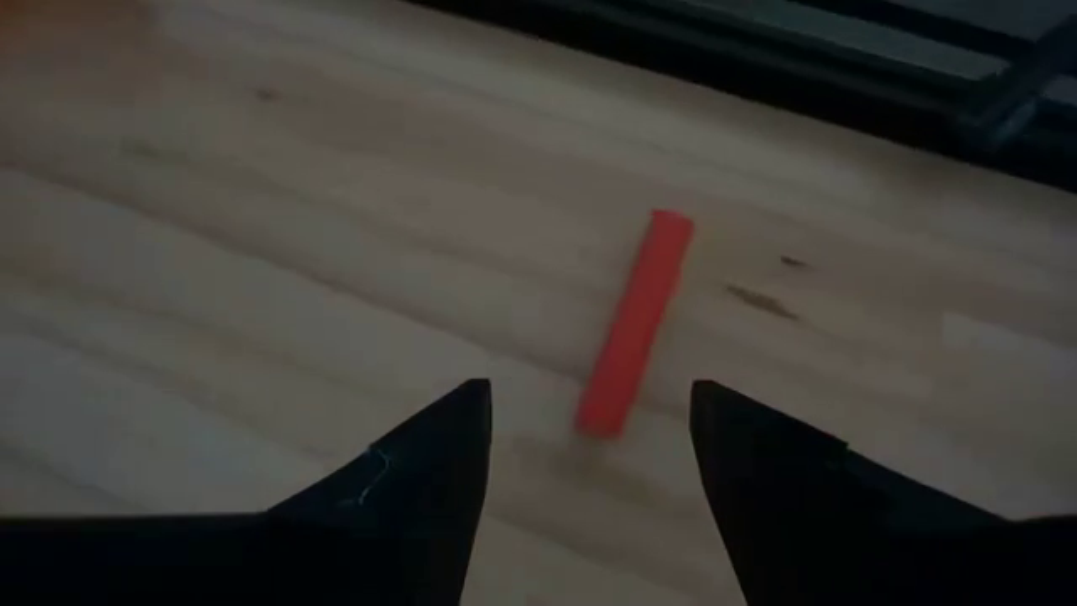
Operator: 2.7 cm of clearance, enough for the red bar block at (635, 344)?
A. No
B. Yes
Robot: B
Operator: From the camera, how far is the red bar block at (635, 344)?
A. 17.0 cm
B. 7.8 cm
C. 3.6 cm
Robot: A
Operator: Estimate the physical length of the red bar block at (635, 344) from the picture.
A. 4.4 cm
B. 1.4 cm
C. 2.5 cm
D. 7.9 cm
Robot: D
